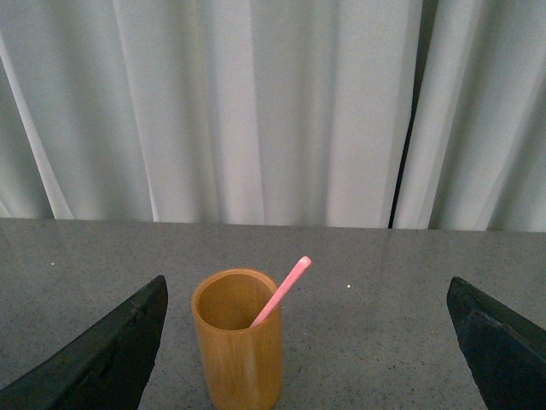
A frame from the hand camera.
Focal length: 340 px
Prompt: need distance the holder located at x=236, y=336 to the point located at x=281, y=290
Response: The direct distance between the holder located at x=236, y=336 and the point located at x=281, y=290 works out to 62 mm.

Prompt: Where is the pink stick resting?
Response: It is leaning inside the tan cup, with one end sticking out over the rim.

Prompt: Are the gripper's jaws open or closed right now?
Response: Open

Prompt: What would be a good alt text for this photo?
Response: A robot gripper's view of a simple still life on a speckled grey surface, with a pale curtain behind it.

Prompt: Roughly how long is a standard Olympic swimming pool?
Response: 50 metres

